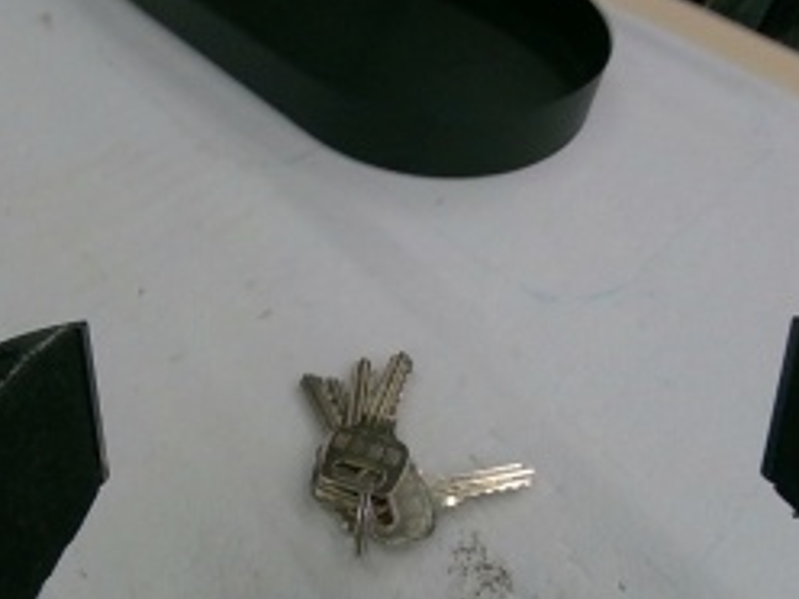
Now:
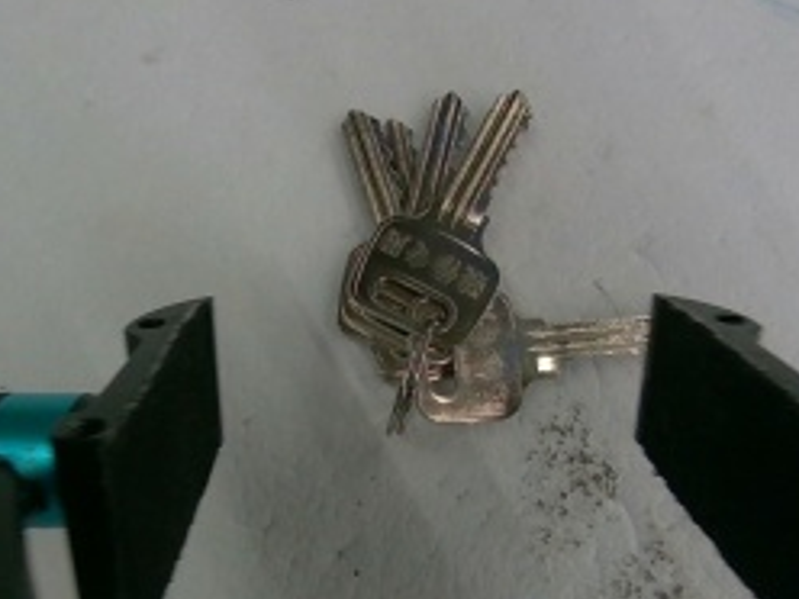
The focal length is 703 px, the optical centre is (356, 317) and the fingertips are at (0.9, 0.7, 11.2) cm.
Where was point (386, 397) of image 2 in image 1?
[349, 544]
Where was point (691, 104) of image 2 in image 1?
[506, 351]
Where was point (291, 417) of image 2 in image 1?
[286, 566]
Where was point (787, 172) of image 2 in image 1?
[570, 381]
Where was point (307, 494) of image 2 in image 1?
out of view
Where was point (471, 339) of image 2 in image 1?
[397, 490]
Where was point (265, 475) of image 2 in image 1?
out of view
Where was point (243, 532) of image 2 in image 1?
out of view
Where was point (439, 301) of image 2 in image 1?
[374, 471]
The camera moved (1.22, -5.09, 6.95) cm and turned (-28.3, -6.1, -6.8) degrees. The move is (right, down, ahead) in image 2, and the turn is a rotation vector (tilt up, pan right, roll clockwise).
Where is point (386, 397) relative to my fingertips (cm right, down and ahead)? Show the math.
Same point in image 1: (349, 544)
Lens distortion: small
With the camera's turn undone = (349, 544) rotated by (28.3, 6.1, 6.8) degrees = (419, 191)
Disparity in y = 191 - 397 = -206 px
Pixels from centre = 191 - 317 = -126 px
Depth = (focal length * move down - pixels from centre * move ahead) / disparity = (703 * (-5.09) - (-126) * 6.95) / (-206) = (-3578.27 - (-875.7)) / (-206) = -2702.57 / (-206) = 13.1 cm
Right of the camera = (x - centre x) * depth / focal length = (386 - 356) * 13.1 / 703 = 0.6 cm
Down from the camera = (y - centre y) * depth / focal length = (397 - 317) * 13.1 / 703 = 1.5 cm
From the fingertips = (right, down, depth) - fingertips = (0.6, 1.5, 13.1) - (0.9, 0.7, 11.2) = (-0.3, 0.8, 1.9) cm
Between the fingers? no
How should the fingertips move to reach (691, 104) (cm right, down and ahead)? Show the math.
Same point in image 1: (506, 351)
Lens distortion: small
With the camera's turn undone = (506, 351) rotated by (28.3, 6.1, 6.8) degrees = (624, 3)
Disparity in y = 3 - 104 = -101 px
Pixels from centre = 3 - 317 = -314 px
Depth = (focal length * move down - pixels from centre * move ahead) / disparity = (703 * (-5.09) - (-314) * 6.95) / (-101) = (-3578.27 - (-2182.3)) / (-101) = -1395.97 / (-101) = 13.8 cm
Right of the camera = (x - centre x) * depth / focal length = (691 - 356) * 13.8 / 703 = 6.6 cm
Down from the camera = (y - centre y) * depth / focal length = (104 - 317) * 13.8 / 703 = -4.2 cm
From the fingertips = (right, down, depth) - fingertips = (6.6, -4.2, 13.8) - (0.9, 0.7, 11.2) = (5.7, -4.9, 2.6) cm
Between the fingers? no
